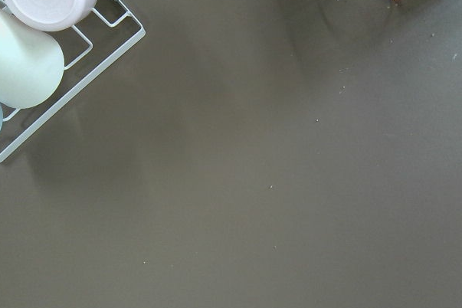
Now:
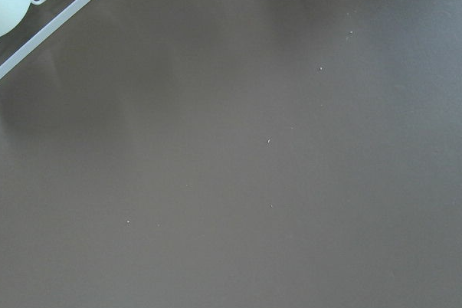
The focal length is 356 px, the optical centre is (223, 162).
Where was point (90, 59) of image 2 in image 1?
[110, 116]
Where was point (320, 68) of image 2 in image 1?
[317, 120]
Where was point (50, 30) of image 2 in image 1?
[75, 91]
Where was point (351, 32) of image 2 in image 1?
[343, 87]
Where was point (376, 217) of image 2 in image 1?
[373, 256]
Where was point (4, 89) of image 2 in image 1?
[34, 143]
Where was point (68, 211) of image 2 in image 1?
[90, 253]
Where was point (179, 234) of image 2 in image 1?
[191, 274]
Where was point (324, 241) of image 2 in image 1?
[325, 279]
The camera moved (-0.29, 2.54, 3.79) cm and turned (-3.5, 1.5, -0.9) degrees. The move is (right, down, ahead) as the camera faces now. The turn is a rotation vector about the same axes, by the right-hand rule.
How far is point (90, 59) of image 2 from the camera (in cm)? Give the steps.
Match in image 1: (110, 116)
Lens distortion: small
With the camera's turn undone = (110, 116) rotated by (3.5, -1.5, 0.9) degrees = (99, 91)
Disparity in y = 91 − 59 = 32 px
Pixels from centre = 91 − 162 = -71 px
Depth = (focal length × move down − pixels from centre × move ahead) / disparity = (356 × 2.54 − (-71) × 3.79) / 32 = (904.24 − (-269.09)) / 32 = 1173.33 / 32 = 36.7 cm
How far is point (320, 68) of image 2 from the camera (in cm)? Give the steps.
Match in image 1: (317, 120)
Lens distortion: small
With the camera's turn undone = (317, 120) rotated by (3.5, -1.5, 0.9) degrees = (309, 100)
Disparity in y = 100 − 68 = 32 px
Pixels from centre = 100 − 162 = -62 px
Depth = (focal length × move down − pixels from centre × move ahead) / disparity = (356 × 2.54 − (-62) × 3.79) / 32 = (904.24 − (-234.98)) / 32 = 1139.22 / 32 = 35.6 cm
